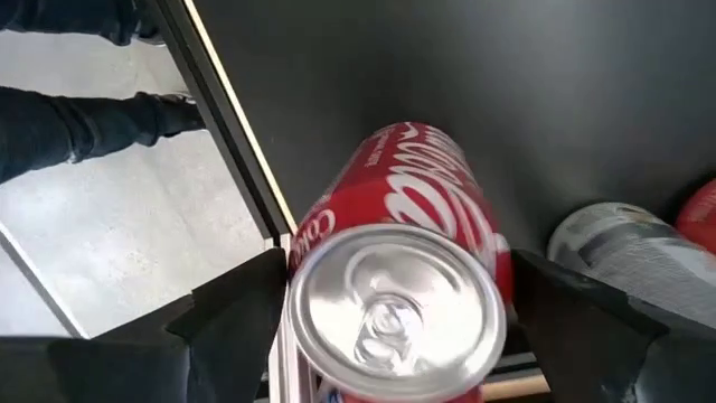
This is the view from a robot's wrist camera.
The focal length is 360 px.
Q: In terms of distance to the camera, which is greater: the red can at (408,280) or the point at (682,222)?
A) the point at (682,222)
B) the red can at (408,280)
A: A
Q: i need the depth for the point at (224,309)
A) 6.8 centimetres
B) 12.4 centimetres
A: A
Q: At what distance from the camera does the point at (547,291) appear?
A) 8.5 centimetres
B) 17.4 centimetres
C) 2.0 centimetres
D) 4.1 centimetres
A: A
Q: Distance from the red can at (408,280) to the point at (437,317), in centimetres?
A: 1.1 centimetres
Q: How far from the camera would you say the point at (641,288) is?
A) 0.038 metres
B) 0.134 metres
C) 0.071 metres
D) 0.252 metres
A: B
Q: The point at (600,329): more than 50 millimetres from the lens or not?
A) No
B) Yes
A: B
